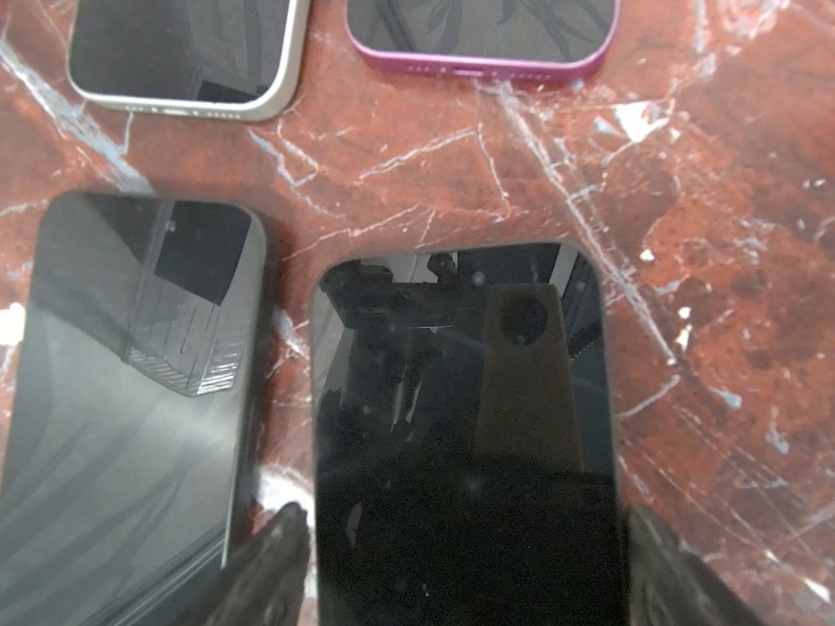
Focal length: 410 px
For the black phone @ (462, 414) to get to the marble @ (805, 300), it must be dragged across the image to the right.
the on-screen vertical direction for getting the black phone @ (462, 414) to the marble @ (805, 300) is up
